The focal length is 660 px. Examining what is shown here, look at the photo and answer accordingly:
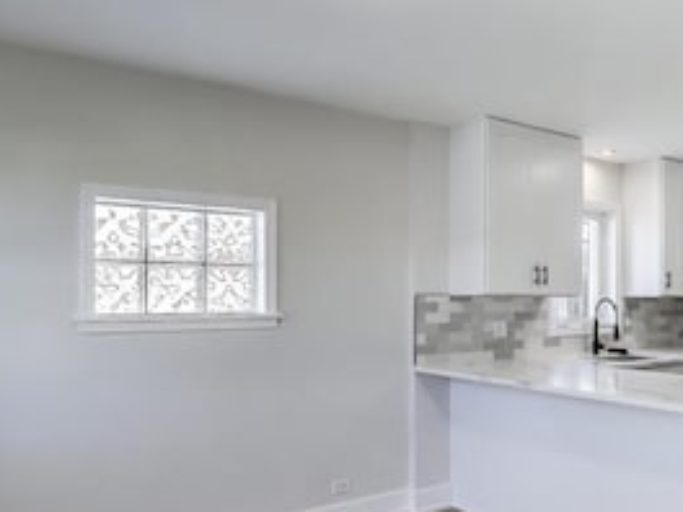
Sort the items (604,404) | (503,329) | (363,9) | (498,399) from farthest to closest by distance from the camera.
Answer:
(503,329), (498,399), (604,404), (363,9)

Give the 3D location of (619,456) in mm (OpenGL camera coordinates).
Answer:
(1304, -947, -3006)

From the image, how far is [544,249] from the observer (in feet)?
13.6

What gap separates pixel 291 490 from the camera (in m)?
3.42

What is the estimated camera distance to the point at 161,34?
273 cm

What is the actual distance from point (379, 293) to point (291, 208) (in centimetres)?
74

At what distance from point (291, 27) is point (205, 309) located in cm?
139

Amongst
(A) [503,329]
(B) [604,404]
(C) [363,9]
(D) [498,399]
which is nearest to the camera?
(C) [363,9]

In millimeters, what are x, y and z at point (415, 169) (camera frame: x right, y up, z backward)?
(447, 505, -3992)

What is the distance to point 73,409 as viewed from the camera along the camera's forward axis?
2838 mm

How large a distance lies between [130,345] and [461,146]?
2.28 metres

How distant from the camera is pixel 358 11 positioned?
98.9 inches

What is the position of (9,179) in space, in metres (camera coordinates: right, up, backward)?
(-1.38, 0.31, -2.77)

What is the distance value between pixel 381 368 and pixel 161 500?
1.41 metres

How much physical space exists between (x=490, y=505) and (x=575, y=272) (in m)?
1.62

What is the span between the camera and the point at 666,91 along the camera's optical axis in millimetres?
3418

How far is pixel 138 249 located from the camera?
10.1ft

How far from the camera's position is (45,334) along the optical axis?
2.80 meters

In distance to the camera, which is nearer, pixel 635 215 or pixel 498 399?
pixel 498 399

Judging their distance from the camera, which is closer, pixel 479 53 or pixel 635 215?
pixel 479 53

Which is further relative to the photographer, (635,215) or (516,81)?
(635,215)

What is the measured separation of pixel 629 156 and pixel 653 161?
224 millimetres

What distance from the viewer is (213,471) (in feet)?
10.4
